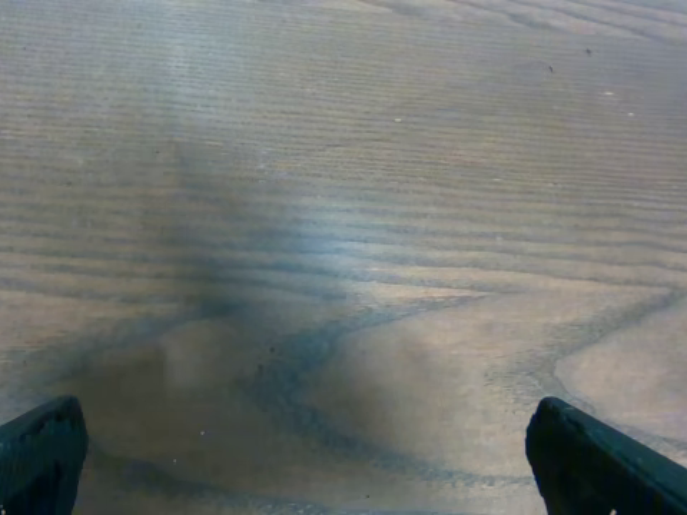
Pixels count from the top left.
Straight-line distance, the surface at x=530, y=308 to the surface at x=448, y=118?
about 10.9 cm
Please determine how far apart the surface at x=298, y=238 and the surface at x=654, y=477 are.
about 15.4 cm
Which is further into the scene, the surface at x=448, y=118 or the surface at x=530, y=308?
the surface at x=448, y=118
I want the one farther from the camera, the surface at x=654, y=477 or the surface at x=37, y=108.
the surface at x=37, y=108
